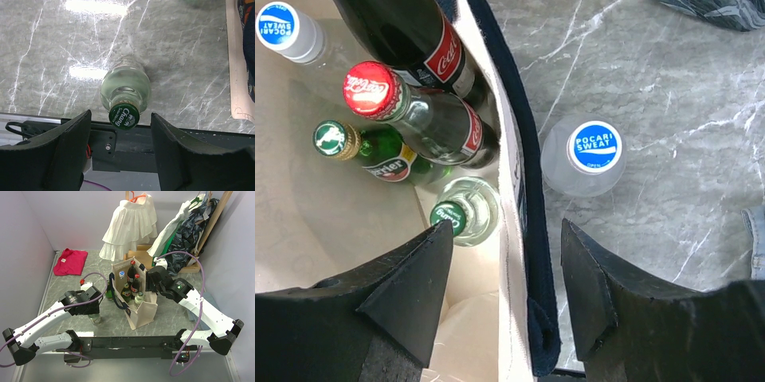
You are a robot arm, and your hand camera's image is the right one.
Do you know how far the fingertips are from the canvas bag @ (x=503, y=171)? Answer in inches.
The canvas bag @ (x=503, y=171) sits 1.1 in from the gripper's fingertips.

